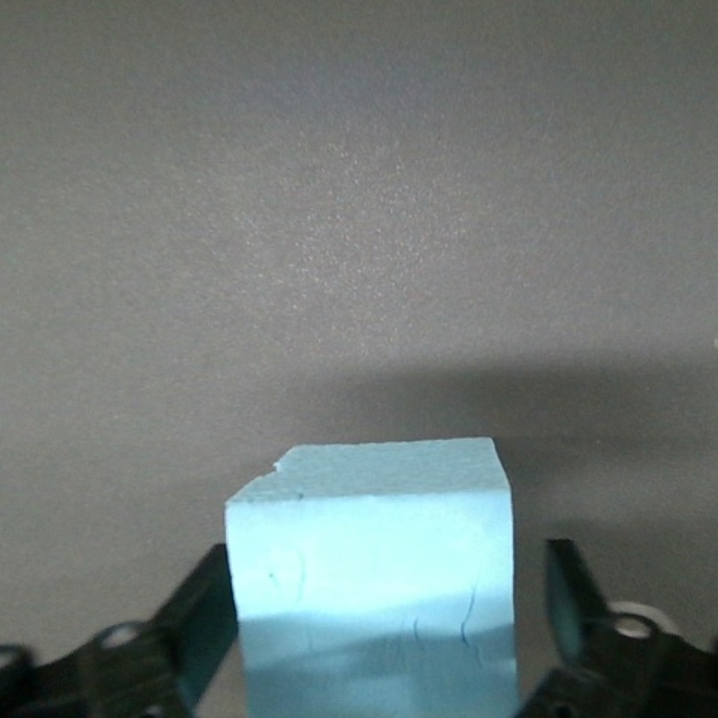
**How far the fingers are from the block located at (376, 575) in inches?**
2.4

